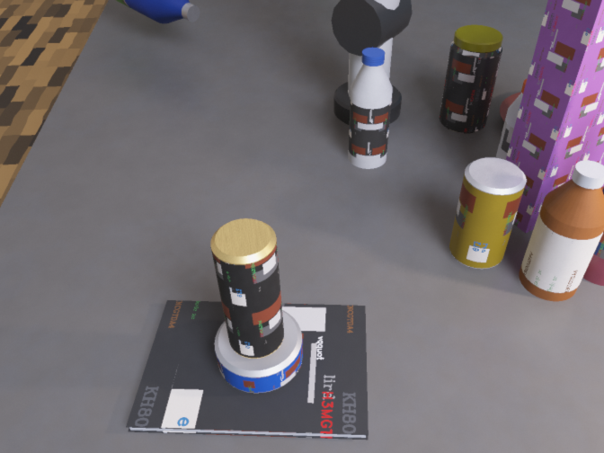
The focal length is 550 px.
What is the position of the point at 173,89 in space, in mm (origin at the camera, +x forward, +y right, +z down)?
(1006, -233, -248)

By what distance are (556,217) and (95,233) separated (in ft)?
1.816

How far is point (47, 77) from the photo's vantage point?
2415mm

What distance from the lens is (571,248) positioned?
0.557 m

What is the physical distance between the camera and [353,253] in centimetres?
67.9

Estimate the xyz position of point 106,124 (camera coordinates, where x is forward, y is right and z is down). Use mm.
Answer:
(921, -322, -168)

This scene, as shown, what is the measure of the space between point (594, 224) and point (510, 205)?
8.5 centimetres

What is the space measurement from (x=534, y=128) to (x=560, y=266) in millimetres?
164

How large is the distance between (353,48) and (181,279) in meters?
0.428

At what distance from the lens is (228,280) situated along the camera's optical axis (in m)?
0.446

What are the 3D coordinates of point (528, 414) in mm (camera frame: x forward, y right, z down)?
(512, 215, 179)

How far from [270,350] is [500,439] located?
22.6 cm

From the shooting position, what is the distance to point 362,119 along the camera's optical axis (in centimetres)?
75.8

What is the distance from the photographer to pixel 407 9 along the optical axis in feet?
2.685

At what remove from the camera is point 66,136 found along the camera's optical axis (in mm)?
897

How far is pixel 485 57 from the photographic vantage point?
0.783 meters

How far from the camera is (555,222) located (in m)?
0.552
